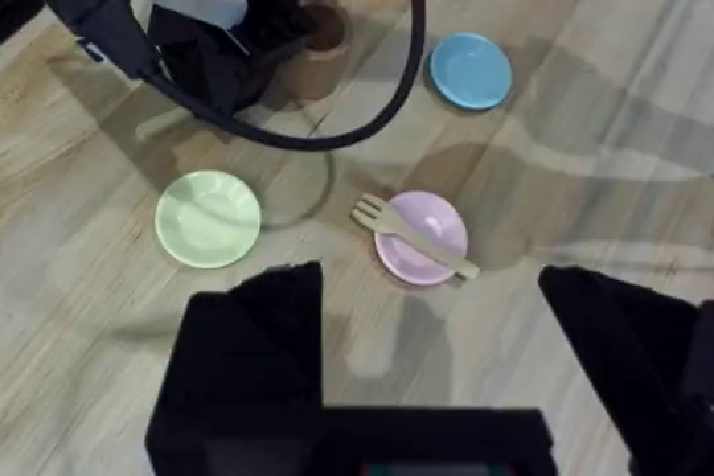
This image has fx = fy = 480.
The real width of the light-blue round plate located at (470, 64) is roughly 8 cm.
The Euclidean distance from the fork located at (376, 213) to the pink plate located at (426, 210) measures 5 cm.
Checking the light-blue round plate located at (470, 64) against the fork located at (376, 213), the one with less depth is the fork.
